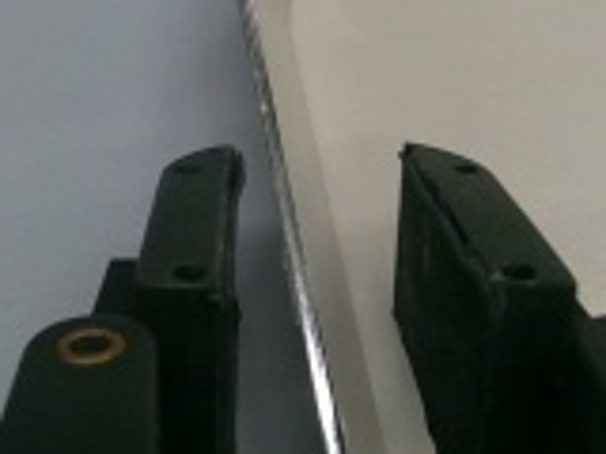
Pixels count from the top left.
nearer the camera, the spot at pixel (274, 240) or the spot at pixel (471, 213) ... The spot at pixel (471, 213)
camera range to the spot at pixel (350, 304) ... 11 centimetres
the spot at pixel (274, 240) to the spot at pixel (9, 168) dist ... 4 centimetres
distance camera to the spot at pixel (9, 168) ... 12 centimetres
